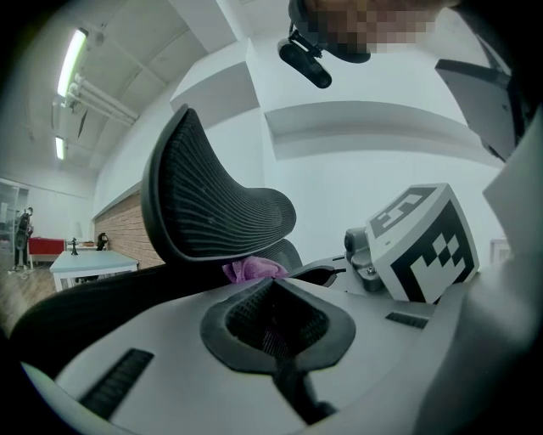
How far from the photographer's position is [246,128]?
1.373 feet

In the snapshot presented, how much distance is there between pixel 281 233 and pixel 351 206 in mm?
353

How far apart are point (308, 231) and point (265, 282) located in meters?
0.43

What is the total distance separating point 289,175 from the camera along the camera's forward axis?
0.55 meters

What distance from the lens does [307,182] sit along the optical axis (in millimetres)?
520

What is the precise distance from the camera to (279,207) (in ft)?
1.04

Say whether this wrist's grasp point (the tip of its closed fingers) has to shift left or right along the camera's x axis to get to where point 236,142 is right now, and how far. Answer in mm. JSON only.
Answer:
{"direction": "left", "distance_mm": 126}

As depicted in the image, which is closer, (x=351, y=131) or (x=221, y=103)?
(x=221, y=103)

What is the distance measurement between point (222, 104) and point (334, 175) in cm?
56.1

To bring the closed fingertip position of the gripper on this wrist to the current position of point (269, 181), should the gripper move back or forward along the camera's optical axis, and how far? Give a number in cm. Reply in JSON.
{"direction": "forward", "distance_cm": 28.1}

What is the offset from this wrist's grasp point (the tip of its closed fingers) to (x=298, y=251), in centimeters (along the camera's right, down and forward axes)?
(11.1, 9.3, 38.4)

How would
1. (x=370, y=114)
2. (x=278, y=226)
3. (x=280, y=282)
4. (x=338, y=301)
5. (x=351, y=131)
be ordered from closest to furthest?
1. (x=338, y=301)
2. (x=280, y=282)
3. (x=278, y=226)
4. (x=370, y=114)
5. (x=351, y=131)

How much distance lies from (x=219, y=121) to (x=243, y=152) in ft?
0.82

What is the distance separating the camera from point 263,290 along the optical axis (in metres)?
0.09

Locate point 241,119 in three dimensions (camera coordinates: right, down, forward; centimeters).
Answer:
(-10.9, -38.1, 43.4)

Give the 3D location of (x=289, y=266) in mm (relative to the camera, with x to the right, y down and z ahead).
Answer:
(66, 161, 378)

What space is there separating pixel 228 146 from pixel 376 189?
24.02 inches

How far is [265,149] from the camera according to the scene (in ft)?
1.27

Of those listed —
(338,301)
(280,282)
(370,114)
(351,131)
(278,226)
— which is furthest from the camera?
(351,131)

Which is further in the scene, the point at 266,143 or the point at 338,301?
the point at 266,143

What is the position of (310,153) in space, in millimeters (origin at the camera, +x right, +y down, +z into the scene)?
(191, -278, 527)

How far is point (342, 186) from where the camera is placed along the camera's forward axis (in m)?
0.47

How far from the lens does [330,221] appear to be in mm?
473

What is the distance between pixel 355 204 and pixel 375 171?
183 millimetres

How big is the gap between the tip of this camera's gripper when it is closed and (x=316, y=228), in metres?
0.42

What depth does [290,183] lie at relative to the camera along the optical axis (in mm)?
541
